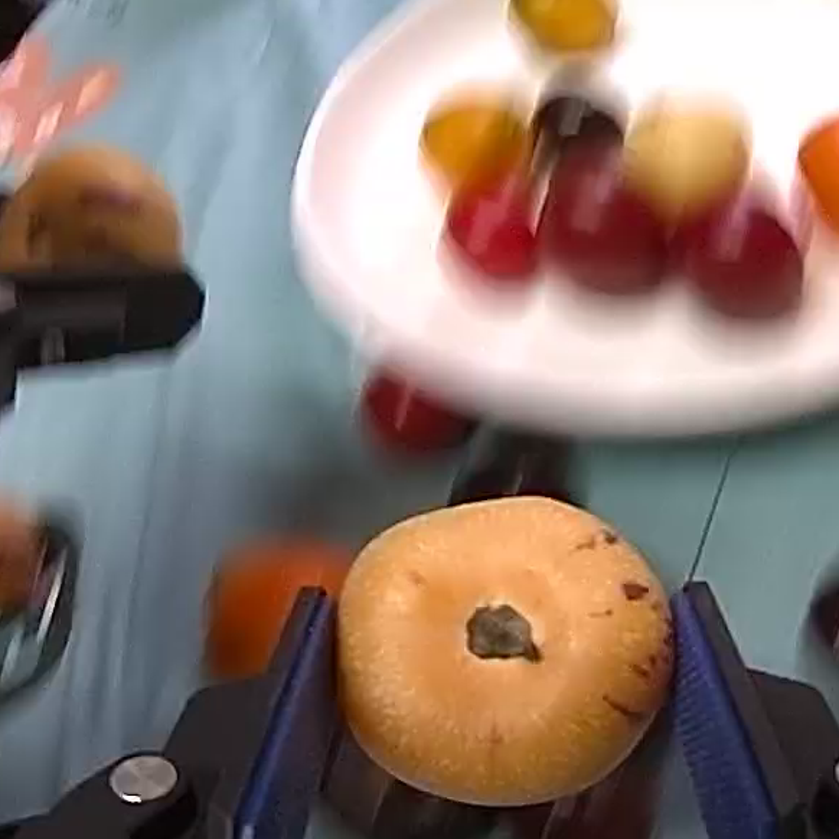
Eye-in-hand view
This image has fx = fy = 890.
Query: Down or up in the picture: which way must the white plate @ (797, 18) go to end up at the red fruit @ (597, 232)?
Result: down
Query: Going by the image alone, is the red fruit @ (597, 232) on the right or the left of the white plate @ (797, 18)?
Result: left
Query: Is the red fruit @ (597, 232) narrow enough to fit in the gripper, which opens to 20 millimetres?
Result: no
